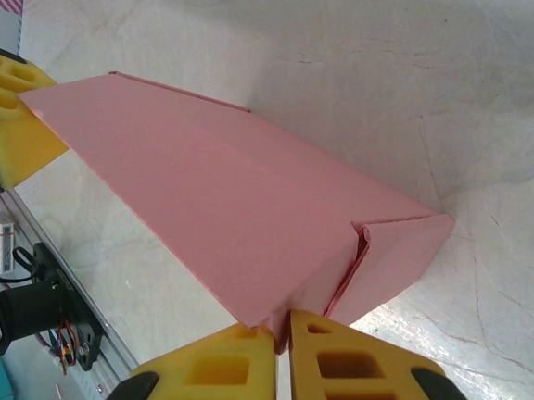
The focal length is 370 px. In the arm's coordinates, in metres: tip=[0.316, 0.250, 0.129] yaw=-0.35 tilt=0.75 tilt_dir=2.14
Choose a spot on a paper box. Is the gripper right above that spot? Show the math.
Paper box: pixel (280, 227)
Going straight down, the gripper lands at: (342, 300)
Gap right in the picture ≈ -0.006 m
Gap up in the picture ≈ 0.027 m
Picture right, in the arm's axes = (cos(yaw), sin(yaw)) = (cos(-0.35), sin(-0.35)) = (0.939, -0.343)
Picture up, in the arm's axes = (-sin(yaw), cos(yaw)) = (0.343, 0.939)
Move = gap right × picture right + gap up × picture up = -0.006 × (0.939, -0.343) + 0.027 × (0.343, 0.939) = (0.004, 0.027) m
Target = tip + move = (0.316, 0.250) + (0.004, 0.027) = (0.320, 0.277) m
Distance to move = √(0.004² + 0.027²) = 0.027 m
Lined up (within 0.02 m)? 0.027 ≥ 0.02, so no
